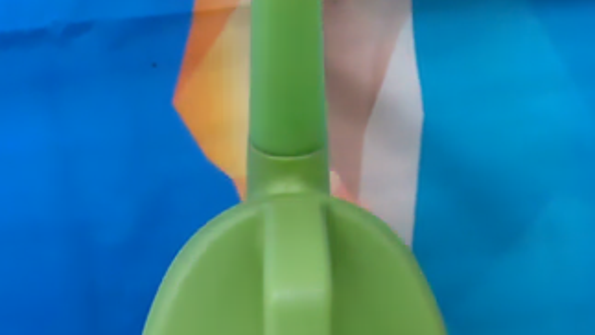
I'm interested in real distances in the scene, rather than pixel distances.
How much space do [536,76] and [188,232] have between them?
0.204 m

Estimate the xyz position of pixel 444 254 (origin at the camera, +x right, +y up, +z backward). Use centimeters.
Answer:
(7.8, -4.7, -43.9)

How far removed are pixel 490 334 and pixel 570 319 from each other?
4.2cm

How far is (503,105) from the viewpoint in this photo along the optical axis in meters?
0.444

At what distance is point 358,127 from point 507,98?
0.267 ft

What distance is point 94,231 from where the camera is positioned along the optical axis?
0.444 meters

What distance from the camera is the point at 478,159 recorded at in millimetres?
443

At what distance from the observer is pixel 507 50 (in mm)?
446

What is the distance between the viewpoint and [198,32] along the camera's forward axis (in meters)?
0.450

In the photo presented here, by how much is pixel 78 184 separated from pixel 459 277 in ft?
0.685

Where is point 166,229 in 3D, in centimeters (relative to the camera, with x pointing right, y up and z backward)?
(-7.0, -3.3, -44.4)

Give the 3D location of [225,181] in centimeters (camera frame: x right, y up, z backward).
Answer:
(-3.8, -0.7, -44.5)

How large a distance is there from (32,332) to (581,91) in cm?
31.8

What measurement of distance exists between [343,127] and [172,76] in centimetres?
9.6

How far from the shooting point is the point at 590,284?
1.432ft

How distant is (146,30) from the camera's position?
0.451 m

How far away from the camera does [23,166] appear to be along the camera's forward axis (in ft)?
1.468

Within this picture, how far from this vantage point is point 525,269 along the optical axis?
0.438m
